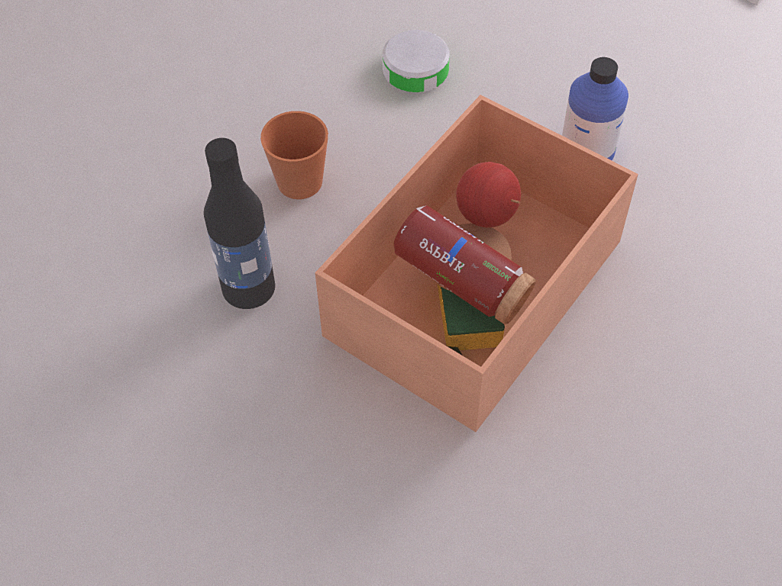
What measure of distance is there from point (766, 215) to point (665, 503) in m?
0.396

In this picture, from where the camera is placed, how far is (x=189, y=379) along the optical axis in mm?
1182

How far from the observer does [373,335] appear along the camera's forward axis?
1130 millimetres

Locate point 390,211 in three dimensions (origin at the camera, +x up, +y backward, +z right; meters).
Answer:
(0.086, -1.183, 0.000)

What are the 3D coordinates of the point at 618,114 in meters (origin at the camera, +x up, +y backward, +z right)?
(0.204, -1.269, 0.259)

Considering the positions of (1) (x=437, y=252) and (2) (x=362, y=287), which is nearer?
(1) (x=437, y=252)

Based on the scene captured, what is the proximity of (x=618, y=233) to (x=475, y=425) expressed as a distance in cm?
28.6

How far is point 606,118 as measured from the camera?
49.88 inches

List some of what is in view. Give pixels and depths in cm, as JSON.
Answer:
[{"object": "can", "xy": [415, 61], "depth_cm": 139.6}, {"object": "jar", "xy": [463, 264], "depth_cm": 112.6}]

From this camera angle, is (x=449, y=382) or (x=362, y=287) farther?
(x=362, y=287)

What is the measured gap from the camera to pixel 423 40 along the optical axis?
1418 mm

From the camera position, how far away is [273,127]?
1.287 m

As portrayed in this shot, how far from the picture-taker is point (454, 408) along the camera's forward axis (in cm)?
113.6

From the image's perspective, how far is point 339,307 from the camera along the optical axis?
1.133m

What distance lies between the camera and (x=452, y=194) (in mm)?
1316

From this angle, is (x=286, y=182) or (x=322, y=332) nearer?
(x=322, y=332)

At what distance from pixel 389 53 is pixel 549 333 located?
43.6cm

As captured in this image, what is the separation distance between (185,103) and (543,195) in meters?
0.468
